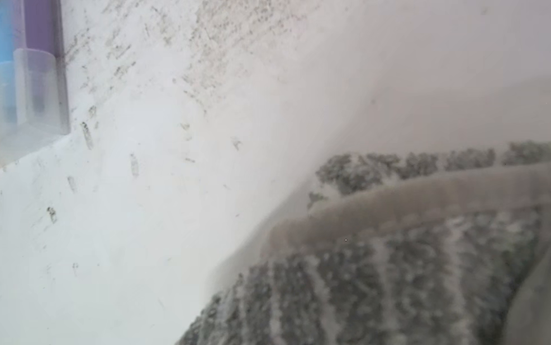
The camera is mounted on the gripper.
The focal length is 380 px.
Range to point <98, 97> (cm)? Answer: The depth is 18.6 cm.
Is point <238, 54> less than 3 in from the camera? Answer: No.
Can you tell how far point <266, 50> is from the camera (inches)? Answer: The camera is 5.8 in from point <266, 50>.
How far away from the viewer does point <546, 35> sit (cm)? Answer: Estimated at 10.5 cm.
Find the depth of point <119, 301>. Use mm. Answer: Looks like 164 mm.
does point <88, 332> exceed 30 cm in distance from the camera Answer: No.
